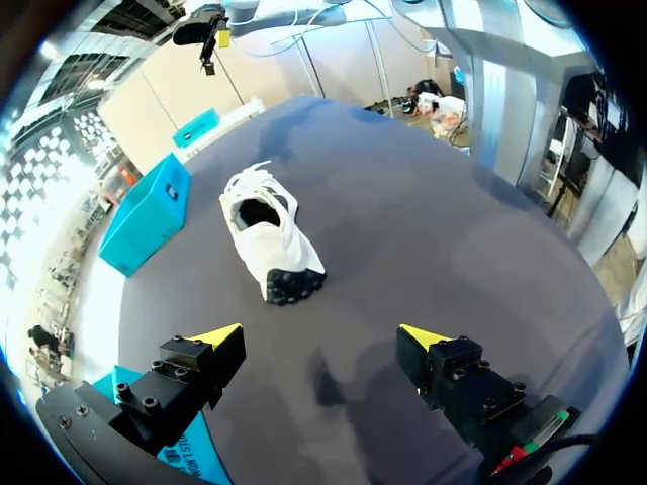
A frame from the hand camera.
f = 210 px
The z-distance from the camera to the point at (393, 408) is 7 inches.
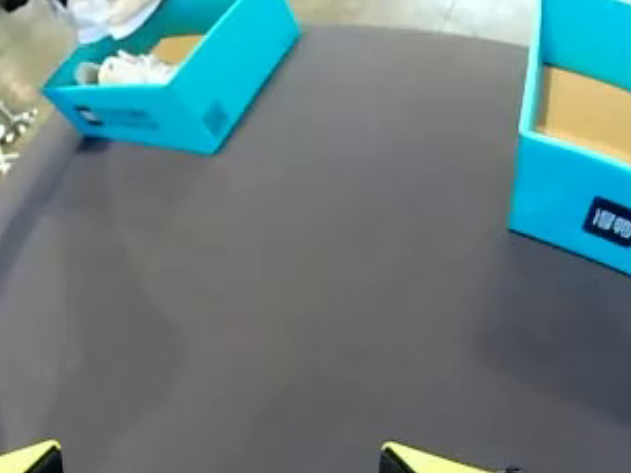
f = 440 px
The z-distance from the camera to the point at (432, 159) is 20 inches.
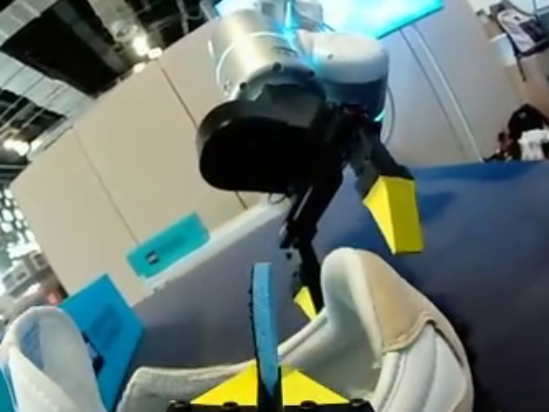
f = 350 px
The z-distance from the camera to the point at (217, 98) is 85 inches.
